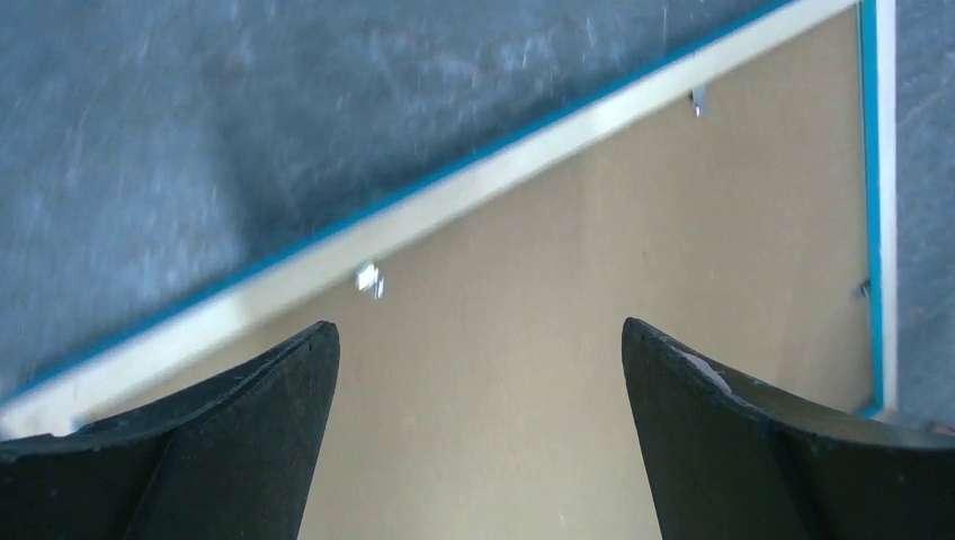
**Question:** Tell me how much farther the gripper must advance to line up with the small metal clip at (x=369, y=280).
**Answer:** 49 mm

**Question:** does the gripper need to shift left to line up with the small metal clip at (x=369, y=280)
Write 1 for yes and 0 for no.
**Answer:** 1

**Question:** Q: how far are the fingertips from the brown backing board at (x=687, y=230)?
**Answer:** 172 mm

